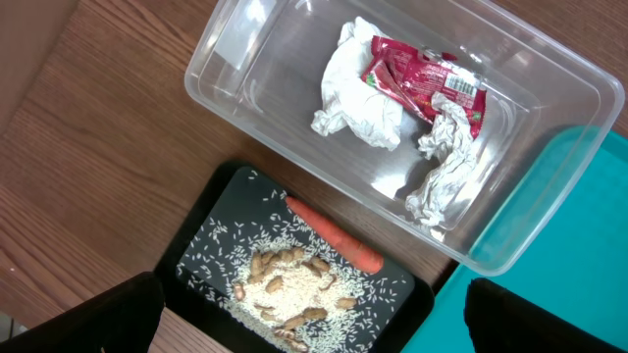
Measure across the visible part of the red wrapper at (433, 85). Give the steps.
Real size: about 12.3 cm
Edges: (370, 64), (485, 104)
Apparent size = sqrt((485 - 370)^2 + (104 - 64)^2) = 122 px
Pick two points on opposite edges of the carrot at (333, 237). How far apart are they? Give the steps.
Real size: about 11.5 cm
Edges: (292, 210), (380, 269)
Apparent size = sqrt((380 - 292)^2 + (269 - 210)^2) = 106 px
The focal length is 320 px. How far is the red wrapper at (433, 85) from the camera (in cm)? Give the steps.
Distance = focal length * real size / apparent size = 320 * 12.3 / 122 = 32.3 cm
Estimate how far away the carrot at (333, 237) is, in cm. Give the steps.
Distance = focal length * real size / apparent size = 320 * 11.5 / 106 = 34.7 cm
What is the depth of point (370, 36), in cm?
31.4
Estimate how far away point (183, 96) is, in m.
0.37
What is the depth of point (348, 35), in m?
0.32
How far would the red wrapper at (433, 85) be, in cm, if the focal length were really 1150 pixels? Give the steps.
Distance = focal length * real size / apparent size = 1150 * 12.3 / 122 = 115.9 cm
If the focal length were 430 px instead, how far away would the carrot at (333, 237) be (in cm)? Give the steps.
Distance = focal length * real size / apparent size = 430 * 11.5 / 106 = 46.7 cm
